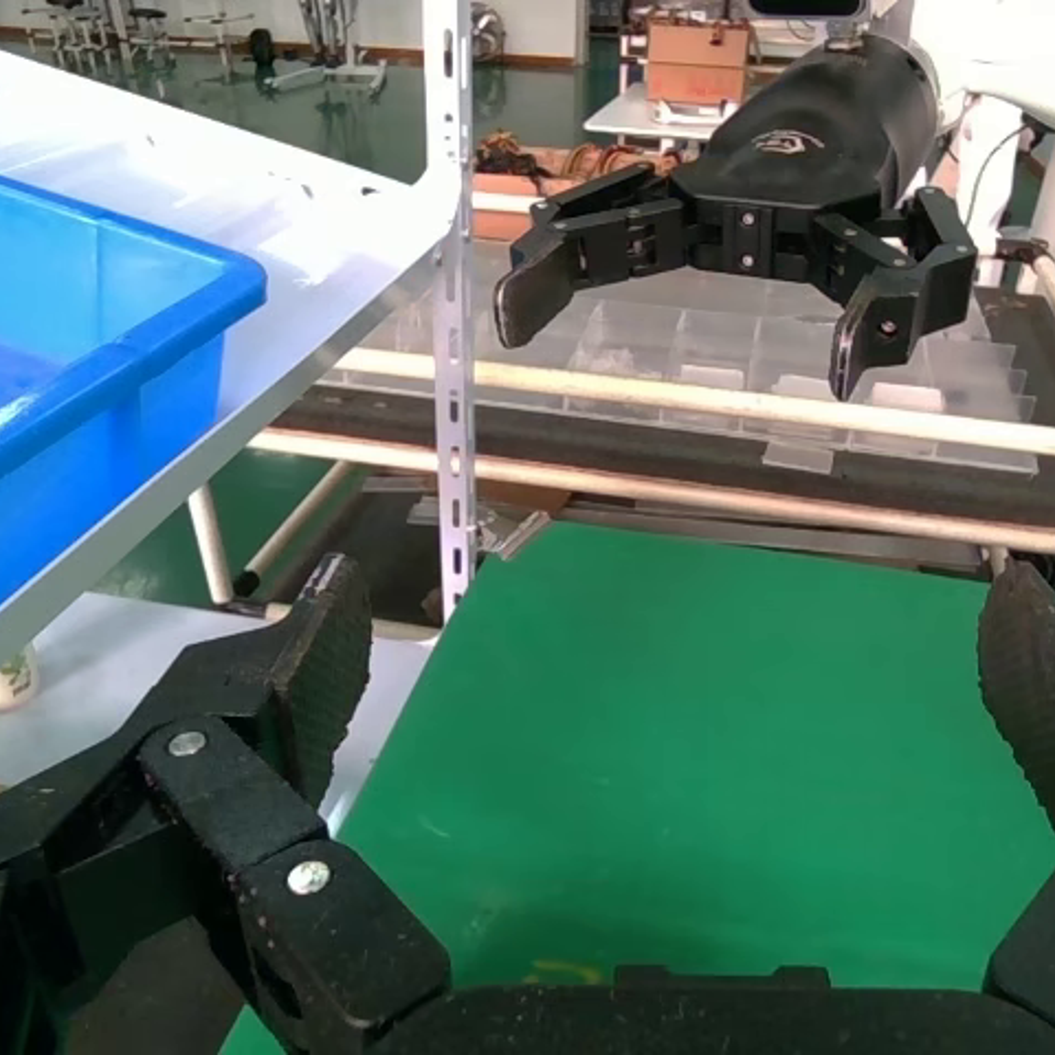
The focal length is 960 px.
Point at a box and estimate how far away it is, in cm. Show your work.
Location: (693, 53)
Endpoints: (649, 62), (746, 65)
Apparent span = sqrt((746 - 649)^2 + (65 - 62)^2) = 97 px
Actual span ≈ 35.0 cm
Distance from the camera = focal length * actual span / apparent span = 960 * 35.0 / 97 = 346.4 cm
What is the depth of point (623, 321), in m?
1.154
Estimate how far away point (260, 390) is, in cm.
42.3
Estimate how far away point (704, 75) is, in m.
3.431
